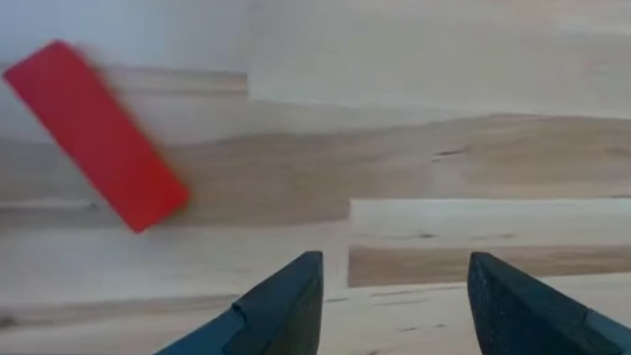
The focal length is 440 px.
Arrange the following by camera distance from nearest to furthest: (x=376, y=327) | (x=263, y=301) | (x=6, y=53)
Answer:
(x=263, y=301), (x=6, y=53), (x=376, y=327)

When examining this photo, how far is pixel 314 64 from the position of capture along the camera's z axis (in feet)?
0.652

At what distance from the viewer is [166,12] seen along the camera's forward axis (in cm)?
18.9

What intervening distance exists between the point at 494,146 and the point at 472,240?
0.163ft

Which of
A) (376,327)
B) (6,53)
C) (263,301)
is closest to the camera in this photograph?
(263,301)

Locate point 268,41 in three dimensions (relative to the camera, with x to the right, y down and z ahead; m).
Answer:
(-0.020, -0.059, 0.195)

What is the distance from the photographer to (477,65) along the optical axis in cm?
20.8

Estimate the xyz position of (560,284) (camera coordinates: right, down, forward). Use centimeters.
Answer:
(13.7, 5.9, 22.8)

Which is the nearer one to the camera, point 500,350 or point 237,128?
point 500,350

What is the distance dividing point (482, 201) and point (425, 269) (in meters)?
0.045

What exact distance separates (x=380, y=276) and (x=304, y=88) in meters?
0.097

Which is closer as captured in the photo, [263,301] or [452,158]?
[263,301]

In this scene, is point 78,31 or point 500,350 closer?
point 500,350

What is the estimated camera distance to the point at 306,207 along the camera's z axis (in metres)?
0.206

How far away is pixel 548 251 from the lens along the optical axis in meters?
0.224

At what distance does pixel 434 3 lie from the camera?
0.662 ft

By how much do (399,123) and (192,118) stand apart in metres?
0.093

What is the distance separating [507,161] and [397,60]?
0.077m

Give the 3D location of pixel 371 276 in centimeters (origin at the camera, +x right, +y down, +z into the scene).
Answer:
(2.8, 4.9, 21.4)

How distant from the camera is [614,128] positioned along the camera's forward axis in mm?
221

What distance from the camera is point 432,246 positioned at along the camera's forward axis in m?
0.216

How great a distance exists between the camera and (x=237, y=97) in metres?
0.197

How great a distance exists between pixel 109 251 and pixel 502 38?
0.677 ft
